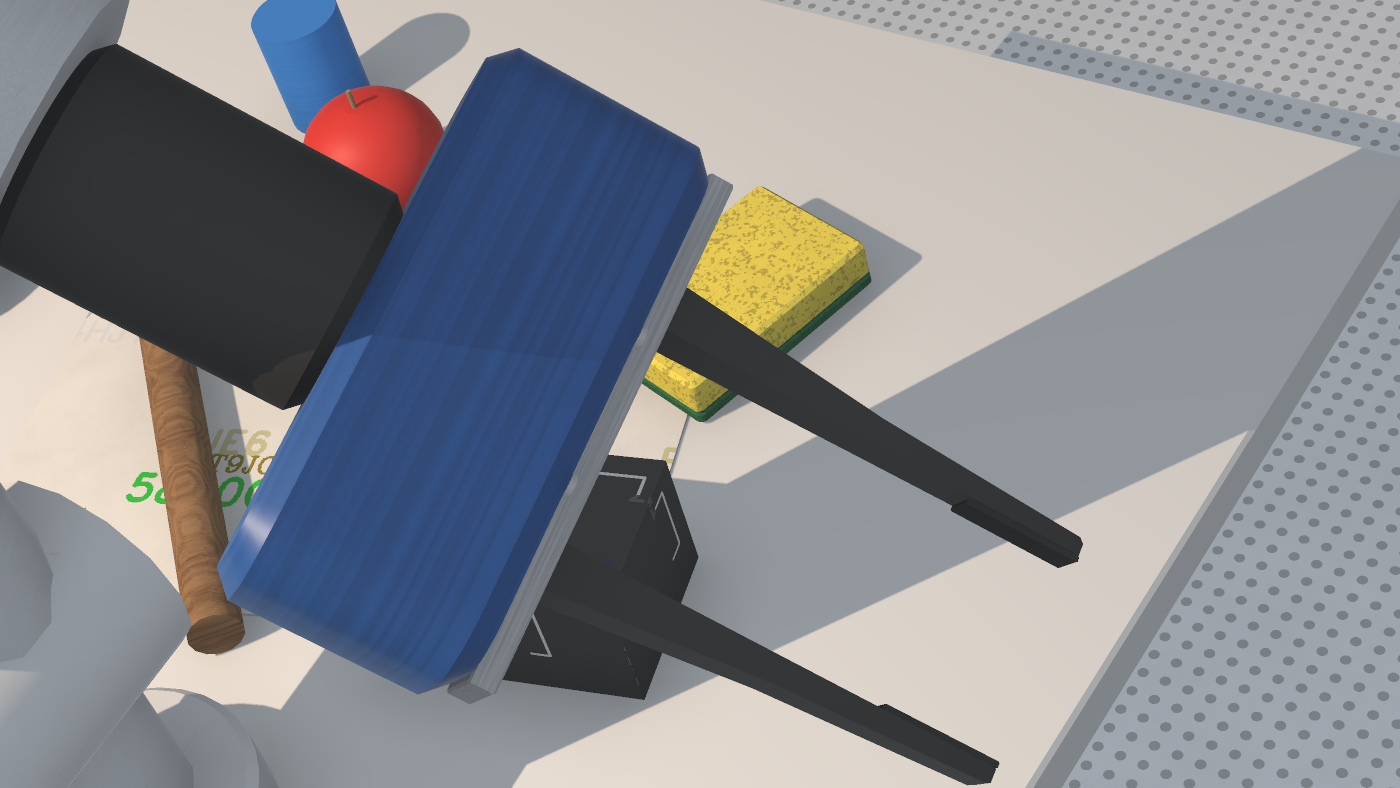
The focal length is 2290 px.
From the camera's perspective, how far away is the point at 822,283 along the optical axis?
1030 millimetres

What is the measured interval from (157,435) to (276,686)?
155 mm

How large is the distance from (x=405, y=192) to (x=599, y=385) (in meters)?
0.686

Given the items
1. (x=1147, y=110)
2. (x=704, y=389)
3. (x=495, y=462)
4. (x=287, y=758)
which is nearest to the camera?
(x=495, y=462)

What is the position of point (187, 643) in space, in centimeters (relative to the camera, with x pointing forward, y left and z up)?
(99.6, 22.3, -10.9)

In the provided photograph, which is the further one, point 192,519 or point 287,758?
point 192,519

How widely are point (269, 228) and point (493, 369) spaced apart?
5.0cm

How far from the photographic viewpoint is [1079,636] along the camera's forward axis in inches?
35.41

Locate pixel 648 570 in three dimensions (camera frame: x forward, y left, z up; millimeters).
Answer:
(913, 21, -70)

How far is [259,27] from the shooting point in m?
1.188

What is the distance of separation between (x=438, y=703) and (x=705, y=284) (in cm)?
23.1

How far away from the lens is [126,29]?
1.330m

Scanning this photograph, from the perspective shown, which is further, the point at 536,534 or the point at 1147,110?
the point at 1147,110

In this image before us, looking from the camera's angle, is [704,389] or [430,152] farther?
[430,152]

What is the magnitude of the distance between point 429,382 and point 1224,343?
0.617 meters

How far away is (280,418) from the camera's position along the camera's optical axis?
1.078 m

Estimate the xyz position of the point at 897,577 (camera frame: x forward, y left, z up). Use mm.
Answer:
(938, -81, -75)

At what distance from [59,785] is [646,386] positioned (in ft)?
1.112

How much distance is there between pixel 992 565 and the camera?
93.2cm

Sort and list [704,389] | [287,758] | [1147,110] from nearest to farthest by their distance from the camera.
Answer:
[287,758]
[704,389]
[1147,110]

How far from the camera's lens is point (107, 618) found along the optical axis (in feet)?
2.658

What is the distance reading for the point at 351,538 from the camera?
0.425 m

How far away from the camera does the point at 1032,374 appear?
998 mm
